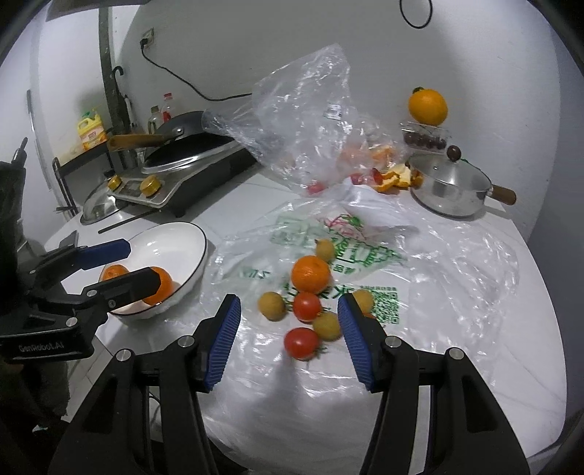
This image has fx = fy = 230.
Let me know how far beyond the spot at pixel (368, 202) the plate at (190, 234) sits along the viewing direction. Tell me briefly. Estimated 67 mm.
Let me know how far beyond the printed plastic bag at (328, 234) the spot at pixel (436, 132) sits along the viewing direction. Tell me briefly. Estimated 105 mm.
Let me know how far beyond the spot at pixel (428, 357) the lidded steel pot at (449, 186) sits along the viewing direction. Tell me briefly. Estimated 212 mm.
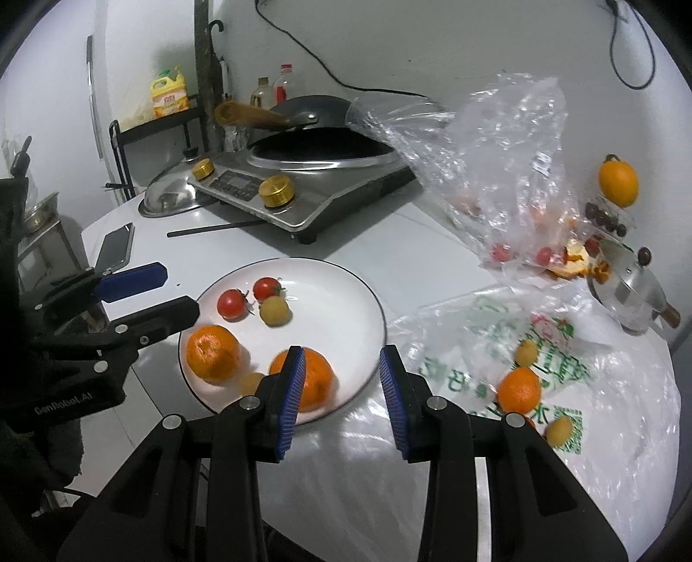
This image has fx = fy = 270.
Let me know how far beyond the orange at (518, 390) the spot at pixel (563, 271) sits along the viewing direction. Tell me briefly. Estimated 122 mm.
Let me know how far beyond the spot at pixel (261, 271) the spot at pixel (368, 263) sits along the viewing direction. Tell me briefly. Estimated 53 mm.
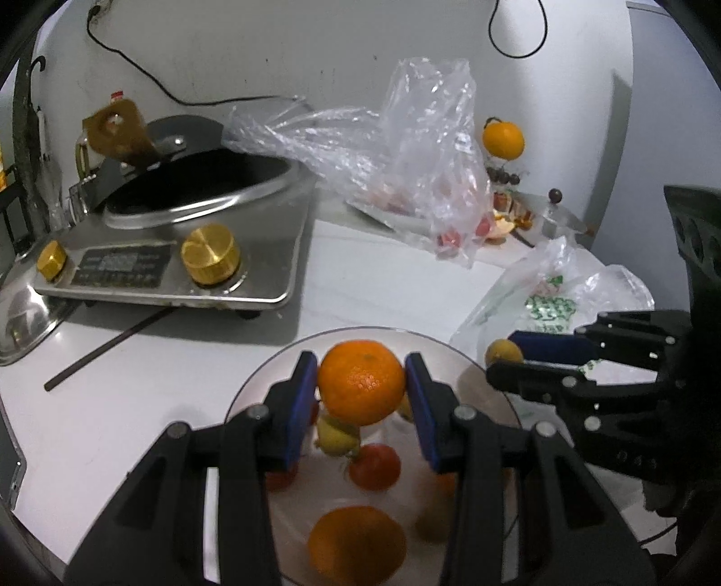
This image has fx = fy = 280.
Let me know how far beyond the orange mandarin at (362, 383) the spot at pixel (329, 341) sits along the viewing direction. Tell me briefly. Estimated 83 mm.
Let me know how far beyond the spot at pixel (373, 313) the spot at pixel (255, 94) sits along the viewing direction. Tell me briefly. Estimated 182 mm.
